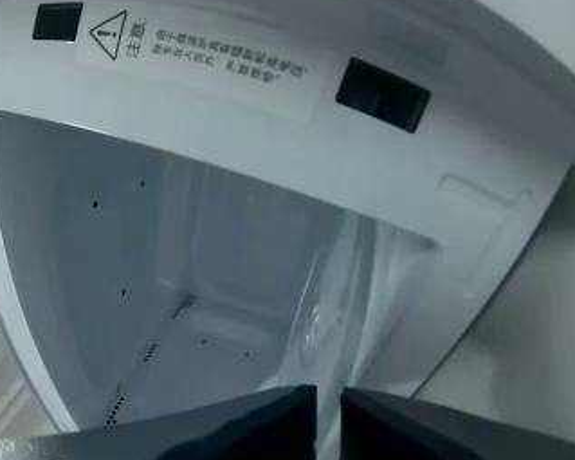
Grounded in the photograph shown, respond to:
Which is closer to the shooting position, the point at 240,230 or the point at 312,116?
the point at 312,116

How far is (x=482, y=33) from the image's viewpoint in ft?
0.194

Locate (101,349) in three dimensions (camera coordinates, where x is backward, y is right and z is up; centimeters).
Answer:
(-23.3, -18.7, -11.2)

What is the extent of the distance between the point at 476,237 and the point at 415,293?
31mm

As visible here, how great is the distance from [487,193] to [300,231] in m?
0.292

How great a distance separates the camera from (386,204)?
0.272 feet

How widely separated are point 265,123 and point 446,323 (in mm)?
103

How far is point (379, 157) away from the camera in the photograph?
7.8cm

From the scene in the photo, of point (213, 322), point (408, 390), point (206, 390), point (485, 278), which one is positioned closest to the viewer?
point (485, 278)

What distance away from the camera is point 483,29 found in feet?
0.192

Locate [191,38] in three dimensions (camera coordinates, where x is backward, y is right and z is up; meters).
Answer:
(-0.071, -0.029, 0.056)

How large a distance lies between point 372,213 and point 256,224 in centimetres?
29.0

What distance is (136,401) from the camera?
0.266m

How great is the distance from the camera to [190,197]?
0.345 meters

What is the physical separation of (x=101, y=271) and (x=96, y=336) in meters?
0.062

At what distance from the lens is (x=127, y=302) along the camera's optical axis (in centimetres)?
27.7

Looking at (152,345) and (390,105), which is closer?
(390,105)

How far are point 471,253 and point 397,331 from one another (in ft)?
0.143

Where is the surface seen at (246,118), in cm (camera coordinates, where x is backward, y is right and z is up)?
(-7.9, -1.3, 3.3)

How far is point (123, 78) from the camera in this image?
3.05 inches

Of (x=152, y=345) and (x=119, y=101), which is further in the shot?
(x=152, y=345)

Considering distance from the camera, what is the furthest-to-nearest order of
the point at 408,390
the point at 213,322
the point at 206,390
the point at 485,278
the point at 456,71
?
the point at 213,322 > the point at 206,390 > the point at 408,390 > the point at 485,278 > the point at 456,71

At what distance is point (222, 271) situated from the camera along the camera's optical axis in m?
0.404
